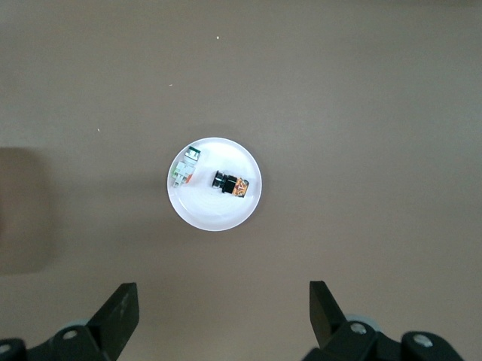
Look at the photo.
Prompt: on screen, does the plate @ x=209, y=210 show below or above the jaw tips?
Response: Above

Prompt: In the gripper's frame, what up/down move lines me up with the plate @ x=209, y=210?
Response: 4.8 cm down

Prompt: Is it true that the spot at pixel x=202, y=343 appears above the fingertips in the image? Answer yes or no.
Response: No

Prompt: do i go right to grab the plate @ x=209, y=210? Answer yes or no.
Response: No

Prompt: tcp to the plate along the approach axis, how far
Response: Approximately 42.6 cm

